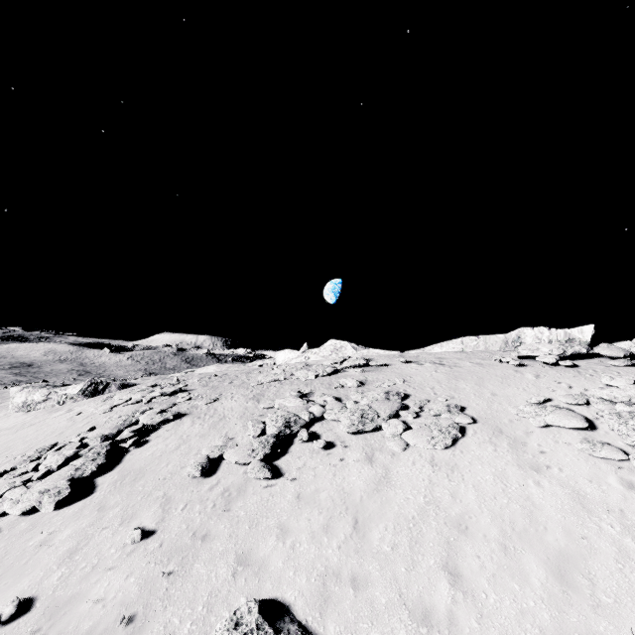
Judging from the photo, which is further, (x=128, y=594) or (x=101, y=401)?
(x=101, y=401)

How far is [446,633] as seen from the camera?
5844mm

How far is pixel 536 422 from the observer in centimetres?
1104

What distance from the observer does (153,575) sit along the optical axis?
7.59 metres

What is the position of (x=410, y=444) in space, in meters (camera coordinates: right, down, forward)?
(3.27, 4.50, 11.20)

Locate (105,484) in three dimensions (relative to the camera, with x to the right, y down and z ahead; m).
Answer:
(-7.52, 5.94, 11.27)

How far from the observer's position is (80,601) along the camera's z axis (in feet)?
23.6

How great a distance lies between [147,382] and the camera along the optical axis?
105 ft

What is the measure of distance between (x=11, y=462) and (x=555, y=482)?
2132 centimetres

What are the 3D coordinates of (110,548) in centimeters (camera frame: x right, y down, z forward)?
(-553, 617, 849)

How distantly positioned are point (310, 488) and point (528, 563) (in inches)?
222

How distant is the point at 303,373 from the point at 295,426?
22.7 ft

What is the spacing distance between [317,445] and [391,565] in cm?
478

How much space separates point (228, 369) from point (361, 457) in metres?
26.6

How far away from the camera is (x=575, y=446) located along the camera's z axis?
970cm

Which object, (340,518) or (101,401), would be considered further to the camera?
(101,401)

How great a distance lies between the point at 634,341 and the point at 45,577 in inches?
1479

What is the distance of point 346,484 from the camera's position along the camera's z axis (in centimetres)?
974

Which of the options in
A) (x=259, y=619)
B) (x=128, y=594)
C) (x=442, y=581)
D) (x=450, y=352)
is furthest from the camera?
(x=450, y=352)

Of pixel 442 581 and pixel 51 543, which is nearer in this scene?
pixel 442 581

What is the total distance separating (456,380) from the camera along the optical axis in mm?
15523

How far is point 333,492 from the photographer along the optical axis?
952 centimetres

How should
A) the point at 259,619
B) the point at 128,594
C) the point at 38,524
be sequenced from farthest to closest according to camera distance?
1. the point at 38,524
2. the point at 128,594
3. the point at 259,619
